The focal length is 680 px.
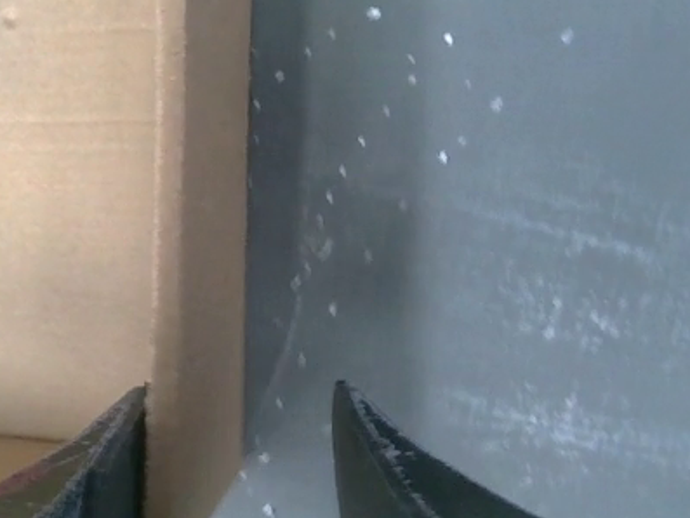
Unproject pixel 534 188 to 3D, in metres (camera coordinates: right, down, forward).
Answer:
(0.044, -0.016, 0.168)

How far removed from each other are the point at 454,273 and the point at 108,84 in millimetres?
99

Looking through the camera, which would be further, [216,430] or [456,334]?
[456,334]

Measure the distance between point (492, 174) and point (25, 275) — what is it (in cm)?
12.4

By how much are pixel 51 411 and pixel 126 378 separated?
0.079ft

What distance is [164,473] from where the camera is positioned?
0.397 feet

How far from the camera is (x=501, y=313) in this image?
0.170 metres

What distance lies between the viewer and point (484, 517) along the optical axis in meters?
0.082

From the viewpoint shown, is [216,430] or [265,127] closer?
[216,430]

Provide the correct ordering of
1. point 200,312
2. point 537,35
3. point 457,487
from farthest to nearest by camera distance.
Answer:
point 537,35 → point 200,312 → point 457,487

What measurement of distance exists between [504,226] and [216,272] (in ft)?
0.230

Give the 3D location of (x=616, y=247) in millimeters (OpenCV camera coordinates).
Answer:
(62, -2, 167)

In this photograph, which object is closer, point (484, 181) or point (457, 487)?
point (457, 487)

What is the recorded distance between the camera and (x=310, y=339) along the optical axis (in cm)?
17.4

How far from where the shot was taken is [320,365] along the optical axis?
175 mm

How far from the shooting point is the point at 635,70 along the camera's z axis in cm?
16.5

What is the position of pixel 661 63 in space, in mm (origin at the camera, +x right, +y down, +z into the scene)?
(70, -43, 164)

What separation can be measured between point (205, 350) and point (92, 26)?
92mm

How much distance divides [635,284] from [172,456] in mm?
113

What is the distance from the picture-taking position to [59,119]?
0.173 m

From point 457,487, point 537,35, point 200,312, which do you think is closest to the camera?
point 457,487

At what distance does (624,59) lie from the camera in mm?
165

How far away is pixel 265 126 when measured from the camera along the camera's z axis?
173mm
